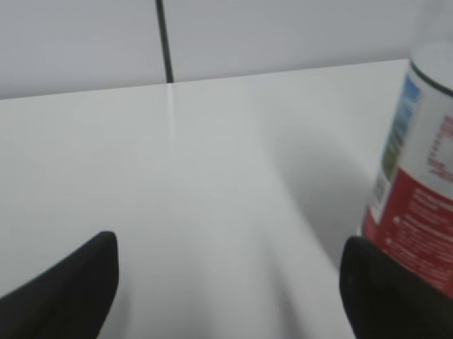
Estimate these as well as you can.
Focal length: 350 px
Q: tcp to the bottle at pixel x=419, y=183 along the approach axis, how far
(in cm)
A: 1.5
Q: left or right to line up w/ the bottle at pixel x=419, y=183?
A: right
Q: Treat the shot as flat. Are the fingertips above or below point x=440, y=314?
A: above
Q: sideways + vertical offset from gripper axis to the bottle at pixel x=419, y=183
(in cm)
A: right by 6.6, then up by 2.2
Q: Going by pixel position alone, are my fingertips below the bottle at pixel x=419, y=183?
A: yes
